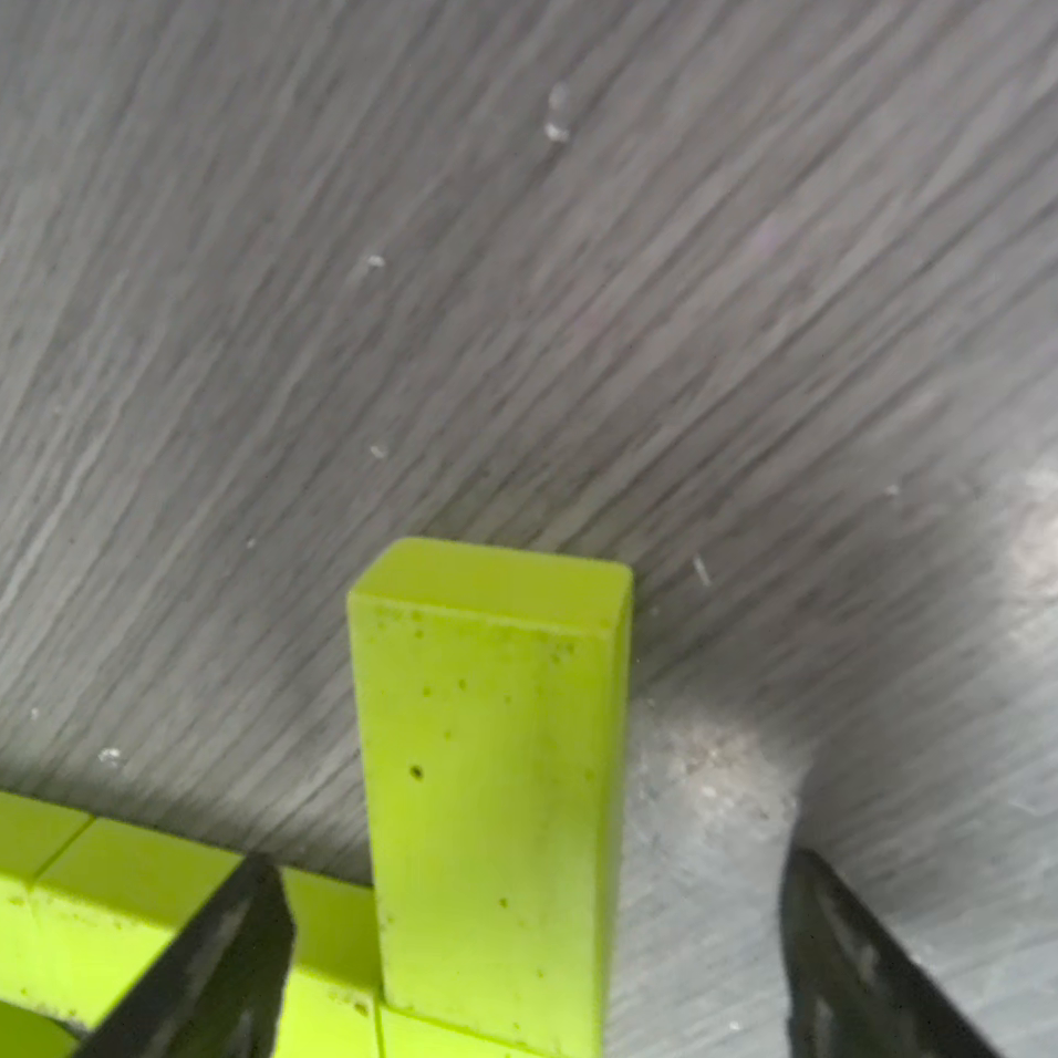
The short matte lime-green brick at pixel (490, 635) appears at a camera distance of 7.5 centimeters.
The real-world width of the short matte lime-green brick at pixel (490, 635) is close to 2.9 centimeters.
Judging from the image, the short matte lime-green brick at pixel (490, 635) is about 6.1 centimeters long.
